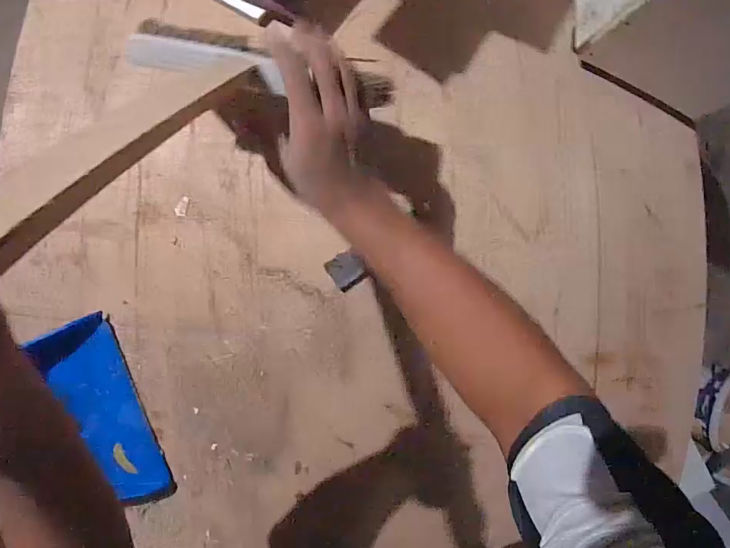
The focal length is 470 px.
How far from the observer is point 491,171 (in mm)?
649

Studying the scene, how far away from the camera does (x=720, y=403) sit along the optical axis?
1215 millimetres

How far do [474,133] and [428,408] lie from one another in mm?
392

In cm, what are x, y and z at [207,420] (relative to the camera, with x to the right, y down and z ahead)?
(-20.5, 20.1, 58.6)

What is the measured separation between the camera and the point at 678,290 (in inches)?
28.07

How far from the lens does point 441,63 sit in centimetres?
63.5

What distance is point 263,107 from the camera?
1.318 ft

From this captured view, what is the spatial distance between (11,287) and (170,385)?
0.907ft

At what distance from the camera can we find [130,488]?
0.555 metres

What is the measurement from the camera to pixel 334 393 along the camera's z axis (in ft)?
2.015

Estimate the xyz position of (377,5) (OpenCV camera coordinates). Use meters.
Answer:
(0.029, -0.393, 0.615)

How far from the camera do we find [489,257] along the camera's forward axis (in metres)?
0.652

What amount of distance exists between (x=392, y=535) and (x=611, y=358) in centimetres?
44.1

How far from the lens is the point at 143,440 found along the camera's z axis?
1.859ft

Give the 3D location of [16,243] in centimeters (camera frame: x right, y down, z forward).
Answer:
(-13.4, -0.8, 14.5)
